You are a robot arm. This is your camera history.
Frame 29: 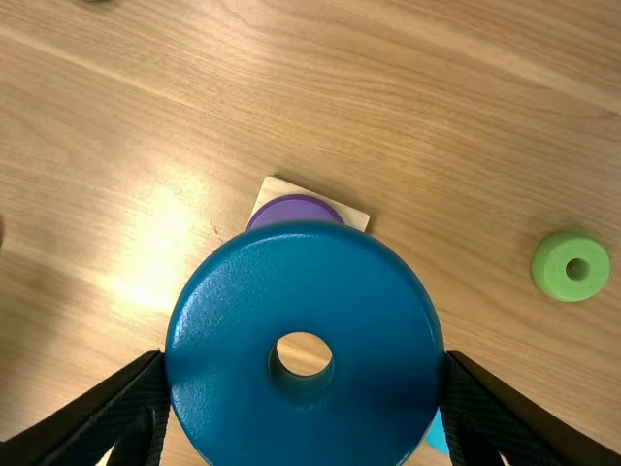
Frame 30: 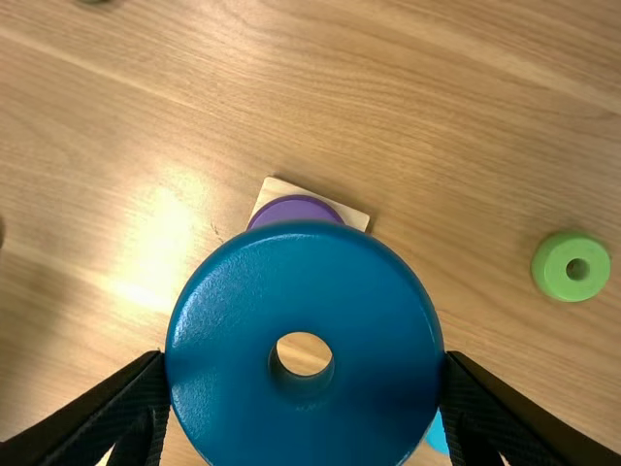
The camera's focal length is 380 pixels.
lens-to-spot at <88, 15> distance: 29.1 cm
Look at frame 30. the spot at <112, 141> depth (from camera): 30.3 cm
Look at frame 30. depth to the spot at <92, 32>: 29.2 cm
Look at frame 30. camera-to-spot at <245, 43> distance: 28.7 cm
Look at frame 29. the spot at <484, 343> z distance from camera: 30.8 cm
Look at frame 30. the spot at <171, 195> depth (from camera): 30.6 cm
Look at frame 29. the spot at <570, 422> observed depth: 31.4 cm
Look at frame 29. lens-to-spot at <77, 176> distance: 30.8 cm
